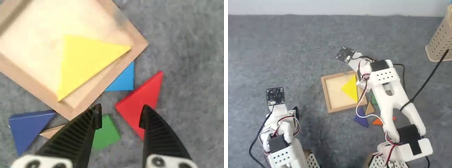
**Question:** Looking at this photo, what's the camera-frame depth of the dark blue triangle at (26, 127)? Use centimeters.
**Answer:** It's 17 cm away.

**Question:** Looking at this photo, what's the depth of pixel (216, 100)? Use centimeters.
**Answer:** It's 21 cm away.

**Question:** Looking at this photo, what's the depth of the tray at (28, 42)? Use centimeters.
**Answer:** It's 15 cm away.

